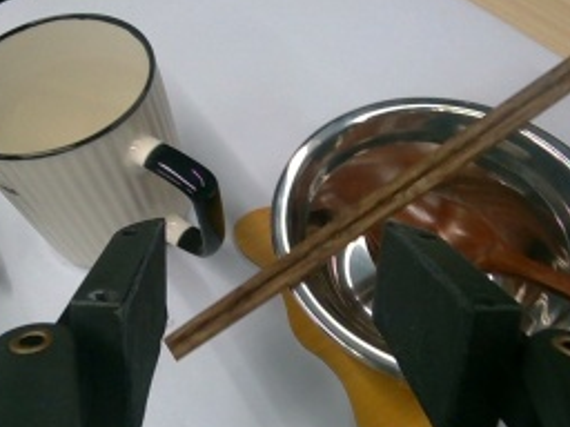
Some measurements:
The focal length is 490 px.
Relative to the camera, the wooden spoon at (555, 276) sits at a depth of 7.6 in.
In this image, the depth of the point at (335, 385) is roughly 8.6 in.
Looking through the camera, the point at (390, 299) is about 3.9 in away.
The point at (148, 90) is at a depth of 7.3 in.
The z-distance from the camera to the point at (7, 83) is 8.4 in.
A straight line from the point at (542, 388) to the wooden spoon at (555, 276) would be 5.6 in long.
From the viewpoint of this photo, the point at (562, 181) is 8.8 in away.
